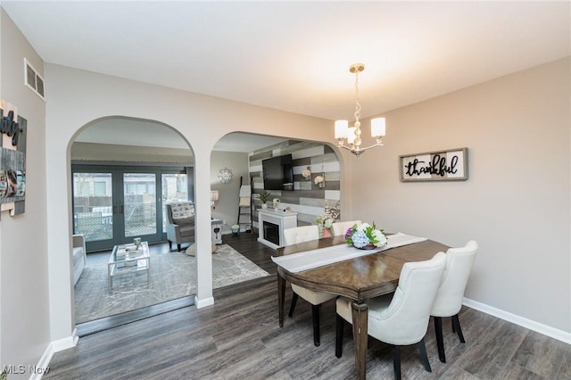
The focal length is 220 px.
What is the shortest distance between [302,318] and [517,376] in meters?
1.74

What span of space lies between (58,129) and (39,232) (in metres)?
0.91

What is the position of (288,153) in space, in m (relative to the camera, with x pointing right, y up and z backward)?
(0.07, 0.85, -5.26)

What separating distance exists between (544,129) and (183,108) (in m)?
3.70

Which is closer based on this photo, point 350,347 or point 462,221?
point 350,347

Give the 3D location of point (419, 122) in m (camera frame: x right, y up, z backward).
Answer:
(1.83, 0.92, -3.04)

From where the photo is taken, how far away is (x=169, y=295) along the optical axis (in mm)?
3002

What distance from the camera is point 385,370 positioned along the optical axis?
68.3 inches

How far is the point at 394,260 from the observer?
196 centimetres

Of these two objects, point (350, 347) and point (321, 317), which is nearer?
point (350, 347)

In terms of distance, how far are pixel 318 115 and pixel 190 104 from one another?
192 centimetres

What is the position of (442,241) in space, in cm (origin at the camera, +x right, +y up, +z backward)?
(201, -66, -285)

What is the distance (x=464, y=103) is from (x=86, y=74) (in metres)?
4.03

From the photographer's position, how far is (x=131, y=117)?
7.66 ft

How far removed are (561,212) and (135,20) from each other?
385 cm

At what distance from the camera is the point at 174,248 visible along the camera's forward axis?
17.5 ft

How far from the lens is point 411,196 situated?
3.15 metres

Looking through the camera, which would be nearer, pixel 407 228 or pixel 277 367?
pixel 277 367

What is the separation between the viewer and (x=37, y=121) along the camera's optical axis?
1.82m

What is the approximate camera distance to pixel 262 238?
5.66 meters

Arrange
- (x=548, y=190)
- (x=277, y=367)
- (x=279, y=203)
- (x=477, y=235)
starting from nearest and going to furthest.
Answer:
(x=277, y=367), (x=548, y=190), (x=477, y=235), (x=279, y=203)

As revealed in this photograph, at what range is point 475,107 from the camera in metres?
2.54

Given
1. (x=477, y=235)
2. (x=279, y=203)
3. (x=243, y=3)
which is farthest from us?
(x=279, y=203)
